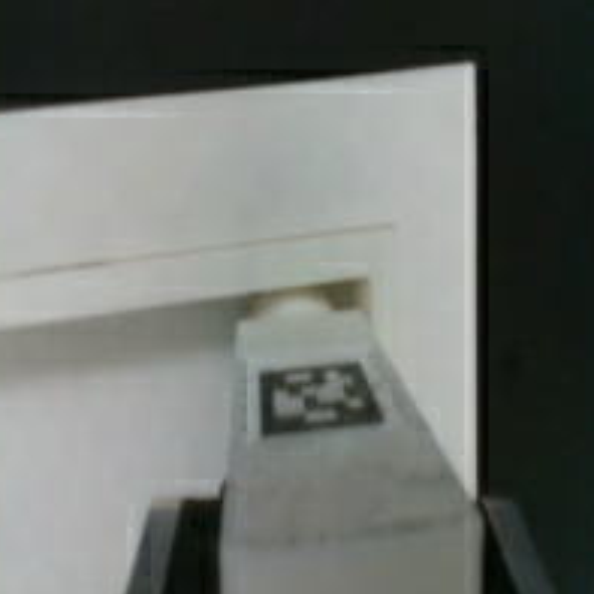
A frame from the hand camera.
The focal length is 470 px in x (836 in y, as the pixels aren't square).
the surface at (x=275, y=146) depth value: 11cm.
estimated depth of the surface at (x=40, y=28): 13cm.
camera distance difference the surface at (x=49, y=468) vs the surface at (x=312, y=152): 3cm.
